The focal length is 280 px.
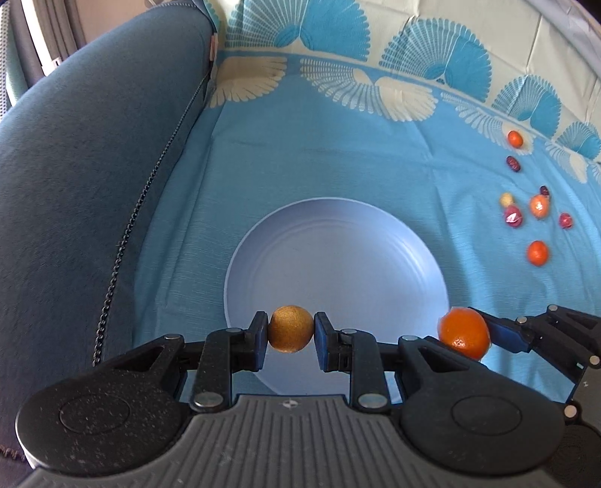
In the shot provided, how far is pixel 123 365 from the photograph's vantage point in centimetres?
7.2

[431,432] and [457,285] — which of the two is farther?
[457,285]

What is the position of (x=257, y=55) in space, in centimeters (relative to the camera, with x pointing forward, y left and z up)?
(41.3, 6.3, 35.3)

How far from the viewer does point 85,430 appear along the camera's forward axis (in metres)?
0.039

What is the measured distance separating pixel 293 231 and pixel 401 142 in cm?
24.0

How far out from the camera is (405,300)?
0.244m

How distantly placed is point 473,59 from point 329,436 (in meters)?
0.672

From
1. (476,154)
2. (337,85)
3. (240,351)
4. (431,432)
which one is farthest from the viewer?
(337,85)

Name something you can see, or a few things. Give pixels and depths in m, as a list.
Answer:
- plate (338,240): 0.270 m
- cloth (338,150): 0.349 m
- brown fruit (291,329): 0.132 m

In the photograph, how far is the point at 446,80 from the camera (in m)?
0.441

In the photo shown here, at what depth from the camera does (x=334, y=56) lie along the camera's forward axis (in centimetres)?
42.7

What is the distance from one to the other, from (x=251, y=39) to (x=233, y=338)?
1.644ft

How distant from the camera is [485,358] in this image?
8.49 inches

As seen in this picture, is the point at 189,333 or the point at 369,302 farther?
the point at 369,302

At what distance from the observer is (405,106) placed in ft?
1.397

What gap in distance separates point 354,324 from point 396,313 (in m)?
0.042

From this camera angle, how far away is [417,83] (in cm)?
45.5

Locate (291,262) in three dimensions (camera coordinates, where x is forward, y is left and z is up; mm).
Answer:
(257, 1, -10)
